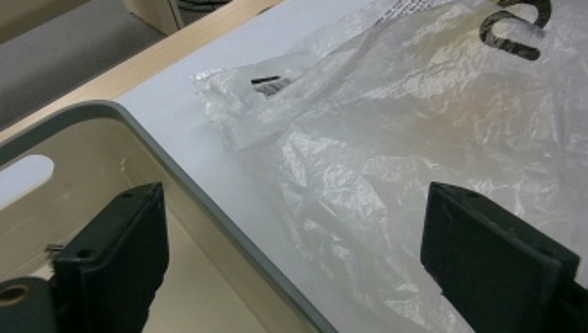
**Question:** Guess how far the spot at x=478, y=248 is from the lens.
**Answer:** ~3.3 inches.

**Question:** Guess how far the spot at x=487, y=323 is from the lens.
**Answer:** ~3.2 inches.

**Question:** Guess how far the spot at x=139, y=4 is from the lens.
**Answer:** ~74.2 inches.

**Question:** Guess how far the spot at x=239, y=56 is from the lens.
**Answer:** ~16.0 inches.

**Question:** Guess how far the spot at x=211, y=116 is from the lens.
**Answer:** ~13.2 inches.

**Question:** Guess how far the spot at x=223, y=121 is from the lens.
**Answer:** ~13.0 inches.

